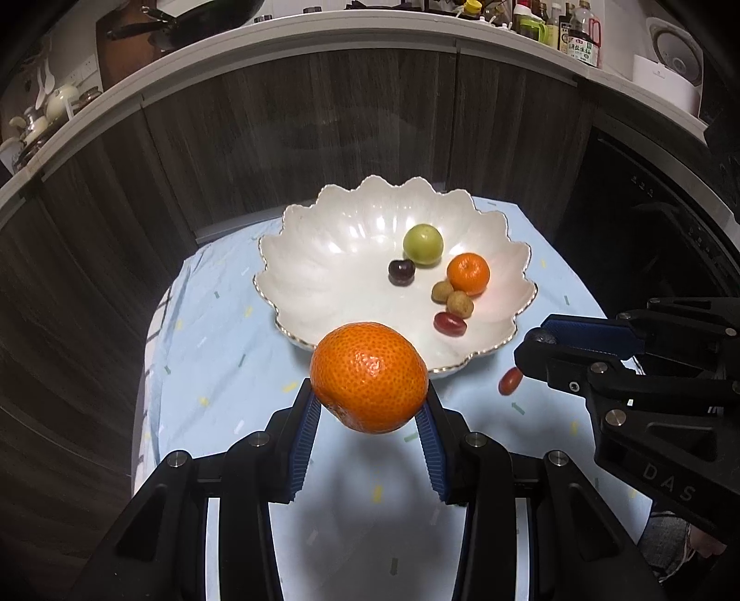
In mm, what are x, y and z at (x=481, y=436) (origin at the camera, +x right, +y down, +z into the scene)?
(36, 38, 78)

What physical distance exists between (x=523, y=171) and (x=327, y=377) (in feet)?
2.45

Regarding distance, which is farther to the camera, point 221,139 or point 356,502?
point 221,139

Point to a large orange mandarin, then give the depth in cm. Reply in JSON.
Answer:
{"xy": [369, 377], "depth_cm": 8.9}

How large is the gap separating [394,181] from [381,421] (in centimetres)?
57.2

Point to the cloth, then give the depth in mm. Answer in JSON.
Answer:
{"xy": [218, 361], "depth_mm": 268}

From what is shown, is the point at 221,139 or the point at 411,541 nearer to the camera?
the point at 411,541

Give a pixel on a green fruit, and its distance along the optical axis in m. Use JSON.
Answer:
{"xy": [422, 244], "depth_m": 0.311}

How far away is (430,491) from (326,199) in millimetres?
342

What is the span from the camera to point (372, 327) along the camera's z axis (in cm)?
10.3

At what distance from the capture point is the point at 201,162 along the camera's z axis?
0.42 metres

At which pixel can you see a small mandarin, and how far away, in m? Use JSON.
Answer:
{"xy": [468, 274], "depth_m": 0.280}

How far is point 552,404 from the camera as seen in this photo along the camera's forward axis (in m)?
0.22

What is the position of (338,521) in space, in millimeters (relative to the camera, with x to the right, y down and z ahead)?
(-22, 160, 177)

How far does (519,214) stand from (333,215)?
29.8 cm

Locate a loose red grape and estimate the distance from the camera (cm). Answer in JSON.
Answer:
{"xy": [510, 380], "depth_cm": 23.3}

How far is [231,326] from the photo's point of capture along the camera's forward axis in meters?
0.30

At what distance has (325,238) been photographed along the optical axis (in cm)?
34.6

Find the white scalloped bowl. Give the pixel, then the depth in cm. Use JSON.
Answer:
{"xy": [324, 259], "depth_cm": 34.1}

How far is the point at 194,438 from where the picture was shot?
215 millimetres

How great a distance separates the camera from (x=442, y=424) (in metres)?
0.09

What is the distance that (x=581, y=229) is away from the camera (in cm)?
60.9

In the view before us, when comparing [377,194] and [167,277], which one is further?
[167,277]
